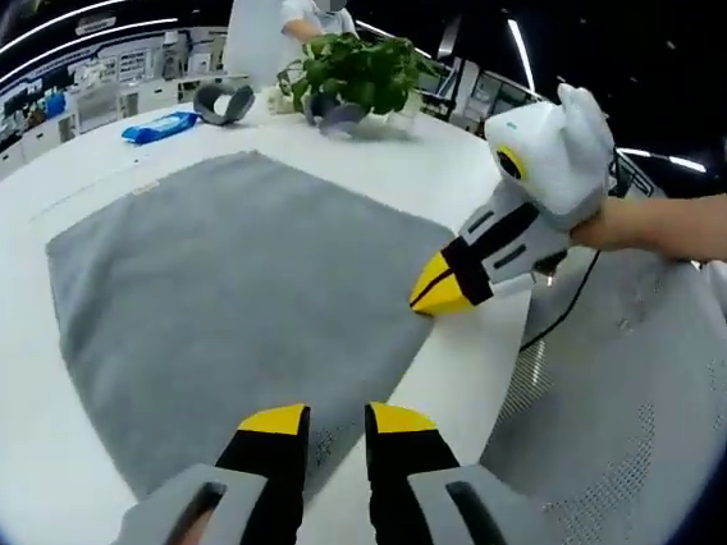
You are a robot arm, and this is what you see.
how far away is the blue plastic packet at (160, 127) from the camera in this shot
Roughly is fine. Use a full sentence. From the viewpoint of this photo, the blue plastic packet at (160, 127) is 40 cm away.
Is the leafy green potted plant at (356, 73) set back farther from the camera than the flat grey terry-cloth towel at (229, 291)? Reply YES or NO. YES
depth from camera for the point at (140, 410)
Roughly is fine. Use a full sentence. The camera sees the point at (140, 410) at a depth of 10 cm.
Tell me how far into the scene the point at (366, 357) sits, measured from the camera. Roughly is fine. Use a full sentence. From the lens, the point at (366, 357) is about 17 cm away.
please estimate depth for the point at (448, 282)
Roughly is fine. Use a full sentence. The point at (448, 282) is at a depth of 20 cm.
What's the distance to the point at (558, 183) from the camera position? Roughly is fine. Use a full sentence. The distance from the camera to the point at (558, 183) comes out to 12 cm.
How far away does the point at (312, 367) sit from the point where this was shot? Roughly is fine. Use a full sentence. Looking through the camera, the point at (312, 367) is about 16 cm away.
